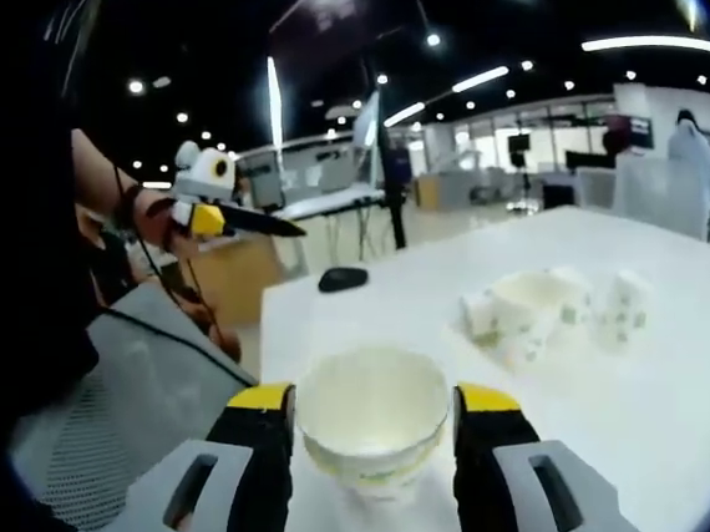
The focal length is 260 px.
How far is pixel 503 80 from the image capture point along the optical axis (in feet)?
12.153

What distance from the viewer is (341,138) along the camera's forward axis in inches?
226.00

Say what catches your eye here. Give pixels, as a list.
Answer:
- white table (657, 379)

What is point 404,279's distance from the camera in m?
0.482

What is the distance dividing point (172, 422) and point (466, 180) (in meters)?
5.756

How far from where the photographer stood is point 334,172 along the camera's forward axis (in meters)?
5.980

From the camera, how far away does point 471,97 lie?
186.63 inches

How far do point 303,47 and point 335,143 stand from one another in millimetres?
5618

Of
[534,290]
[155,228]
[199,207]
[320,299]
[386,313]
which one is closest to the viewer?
[534,290]

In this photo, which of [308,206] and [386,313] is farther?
[308,206]

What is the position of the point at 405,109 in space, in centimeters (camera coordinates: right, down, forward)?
(105.9, -346.6, 501.7)

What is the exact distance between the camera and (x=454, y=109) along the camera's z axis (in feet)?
16.392

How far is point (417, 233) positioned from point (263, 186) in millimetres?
3996

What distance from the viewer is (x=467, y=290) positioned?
1.293 feet

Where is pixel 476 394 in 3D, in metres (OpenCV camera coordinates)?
(0.048, 0.051, 0.088)

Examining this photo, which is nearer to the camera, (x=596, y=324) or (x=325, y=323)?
(x=596, y=324)

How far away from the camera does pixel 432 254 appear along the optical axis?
1.920 feet

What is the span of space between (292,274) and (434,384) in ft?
6.800
